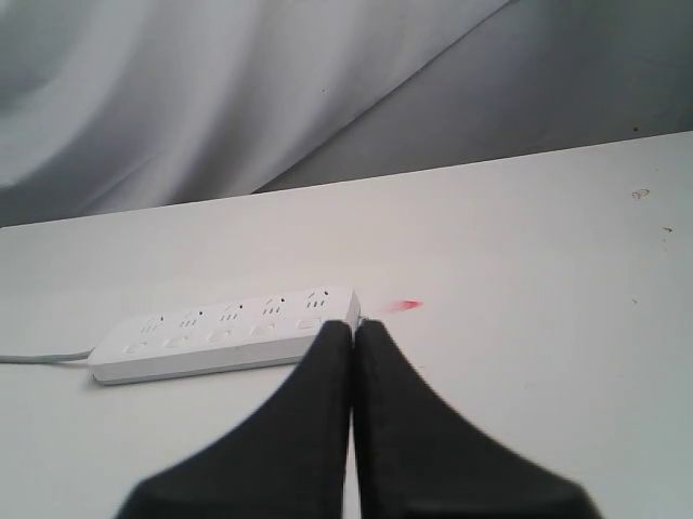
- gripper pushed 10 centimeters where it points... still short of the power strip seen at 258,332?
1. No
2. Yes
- 2. Yes
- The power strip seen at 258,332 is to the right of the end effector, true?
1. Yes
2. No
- 2. No
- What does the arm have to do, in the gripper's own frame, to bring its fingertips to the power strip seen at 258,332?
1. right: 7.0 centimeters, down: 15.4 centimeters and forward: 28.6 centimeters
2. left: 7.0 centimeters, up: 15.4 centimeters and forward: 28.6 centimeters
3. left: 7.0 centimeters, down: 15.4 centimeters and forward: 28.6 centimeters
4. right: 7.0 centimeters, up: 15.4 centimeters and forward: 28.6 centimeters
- 3. left: 7.0 centimeters, down: 15.4 centimeters and forward: 28.6 centimeters
